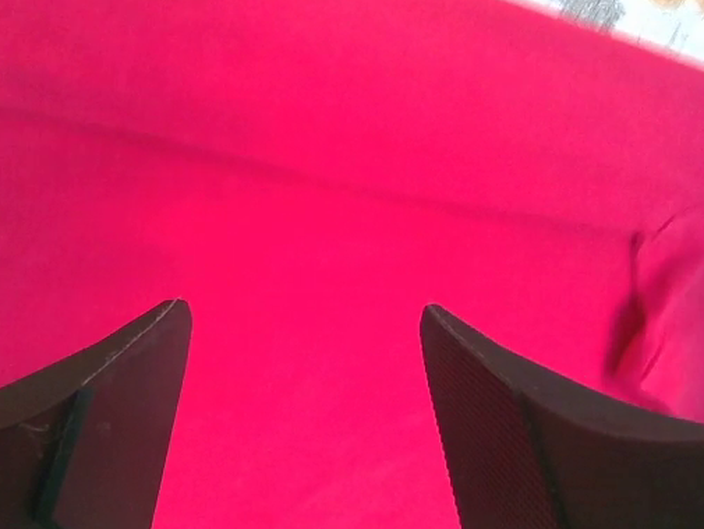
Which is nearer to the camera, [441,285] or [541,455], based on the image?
[541,455]

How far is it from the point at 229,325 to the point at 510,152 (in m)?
0.181

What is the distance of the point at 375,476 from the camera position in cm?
31.6

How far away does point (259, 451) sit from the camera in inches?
11.31

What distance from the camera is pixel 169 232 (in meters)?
0.249

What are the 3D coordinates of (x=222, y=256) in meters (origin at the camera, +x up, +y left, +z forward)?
(0.004, 0.063, 0.260)

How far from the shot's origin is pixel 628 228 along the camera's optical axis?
1.160 ft

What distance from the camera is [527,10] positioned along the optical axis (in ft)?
1.005

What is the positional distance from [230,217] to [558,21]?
0.217 meters

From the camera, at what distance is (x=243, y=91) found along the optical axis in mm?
251

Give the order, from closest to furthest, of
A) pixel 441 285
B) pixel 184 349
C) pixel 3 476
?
pixel 3 476 < pixel 184 349 < pixel 441 285

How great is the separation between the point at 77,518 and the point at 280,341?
20.1 centimetres

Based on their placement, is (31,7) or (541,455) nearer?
(541,455)

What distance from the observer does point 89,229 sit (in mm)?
235

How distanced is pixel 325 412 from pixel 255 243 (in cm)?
10.1

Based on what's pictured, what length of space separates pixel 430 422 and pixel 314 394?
0.076 meters

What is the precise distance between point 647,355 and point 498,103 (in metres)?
0.195

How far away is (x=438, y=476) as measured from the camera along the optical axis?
33.3cm

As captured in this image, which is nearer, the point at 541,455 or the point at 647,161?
the point at 541,455

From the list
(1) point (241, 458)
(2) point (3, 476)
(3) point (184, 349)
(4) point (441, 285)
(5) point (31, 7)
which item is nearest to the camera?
(2) point (3, 476)

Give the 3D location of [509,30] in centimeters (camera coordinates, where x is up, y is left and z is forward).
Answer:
(12.8, -8.6, 30.3)

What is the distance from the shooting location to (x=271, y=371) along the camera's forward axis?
0.922 ft

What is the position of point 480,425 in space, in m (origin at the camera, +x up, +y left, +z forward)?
(-0.029, -0.023, 0.101)
